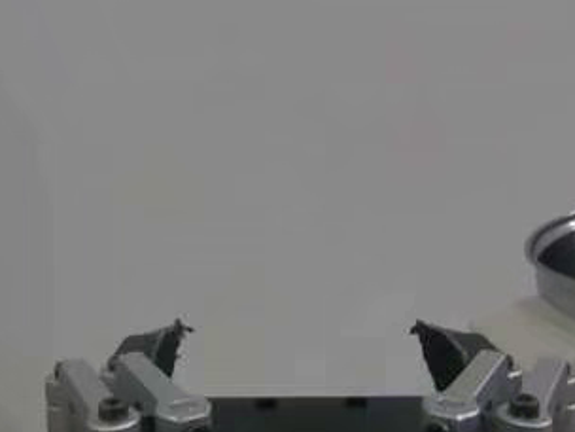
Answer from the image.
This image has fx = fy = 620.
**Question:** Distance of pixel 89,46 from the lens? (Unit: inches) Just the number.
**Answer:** 23.3

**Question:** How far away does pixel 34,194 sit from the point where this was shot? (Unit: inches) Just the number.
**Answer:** 24.4

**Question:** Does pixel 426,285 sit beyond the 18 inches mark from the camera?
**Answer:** Yes.

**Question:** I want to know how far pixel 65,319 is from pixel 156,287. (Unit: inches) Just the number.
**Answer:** 4.0

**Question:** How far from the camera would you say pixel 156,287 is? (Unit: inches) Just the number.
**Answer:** 25.4

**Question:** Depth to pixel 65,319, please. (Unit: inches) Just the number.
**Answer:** 25.6

